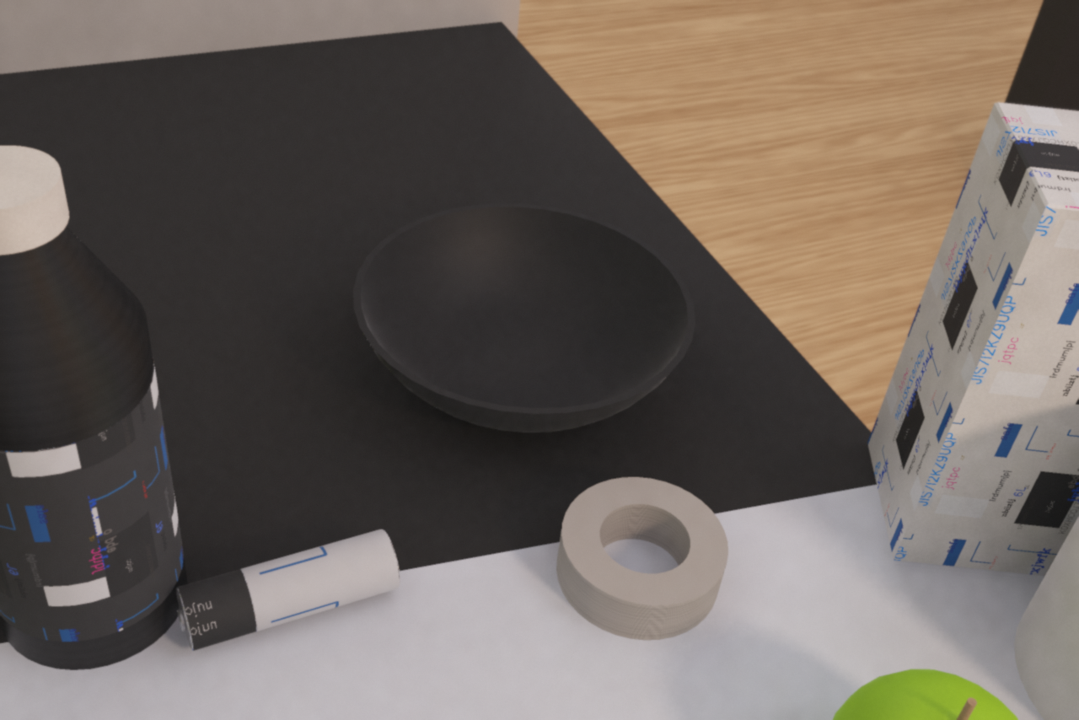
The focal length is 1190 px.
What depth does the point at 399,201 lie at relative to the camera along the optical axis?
23.52 inches

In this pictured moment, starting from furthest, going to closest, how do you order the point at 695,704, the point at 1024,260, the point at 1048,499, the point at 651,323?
the point at 651,323 > the point at 1048,499 > the point at 695,704 > the point at 1024,260

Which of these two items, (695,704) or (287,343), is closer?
(695,704)

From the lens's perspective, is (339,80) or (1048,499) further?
(339,80)

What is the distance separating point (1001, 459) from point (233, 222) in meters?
0.36

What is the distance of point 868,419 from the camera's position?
147.8cm

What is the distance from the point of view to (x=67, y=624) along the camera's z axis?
1.185ft

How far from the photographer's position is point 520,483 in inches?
17.96

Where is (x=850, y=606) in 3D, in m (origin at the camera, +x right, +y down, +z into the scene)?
(0.111, 0.088, 0.424)

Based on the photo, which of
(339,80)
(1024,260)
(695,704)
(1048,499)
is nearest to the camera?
(1024,260)

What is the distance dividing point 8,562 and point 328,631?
10.3 centimetres

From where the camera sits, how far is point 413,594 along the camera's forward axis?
0.41 metres

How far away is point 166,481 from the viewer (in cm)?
36.3

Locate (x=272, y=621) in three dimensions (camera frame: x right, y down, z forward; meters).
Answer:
(-0.087, 0.085, 0.386)

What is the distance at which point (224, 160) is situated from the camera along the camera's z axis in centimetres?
61.2

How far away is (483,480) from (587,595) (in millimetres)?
74

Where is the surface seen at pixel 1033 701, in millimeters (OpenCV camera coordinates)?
(166, 115, 399)

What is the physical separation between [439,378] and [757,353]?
144 millimetres

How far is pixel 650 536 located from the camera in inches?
17.21

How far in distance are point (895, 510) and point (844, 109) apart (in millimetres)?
1787

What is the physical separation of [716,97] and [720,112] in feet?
0.18

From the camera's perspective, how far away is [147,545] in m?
0.36

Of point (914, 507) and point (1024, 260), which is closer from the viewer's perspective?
point (1024, 260)
